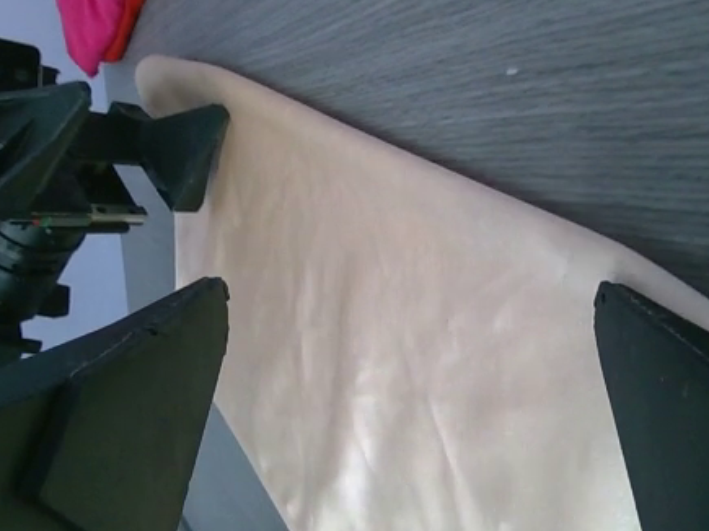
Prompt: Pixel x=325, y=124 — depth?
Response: approx. 26.8 centimetres

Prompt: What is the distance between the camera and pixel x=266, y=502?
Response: approx. 40.6 centimetres

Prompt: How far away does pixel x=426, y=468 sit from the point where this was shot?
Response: approx. 23.4 centimetres

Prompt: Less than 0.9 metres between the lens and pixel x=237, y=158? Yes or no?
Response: yes

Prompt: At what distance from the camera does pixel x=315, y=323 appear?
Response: approx. 30.5 centimetres

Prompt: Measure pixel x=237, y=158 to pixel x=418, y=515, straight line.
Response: approx. 22.1 centimetres

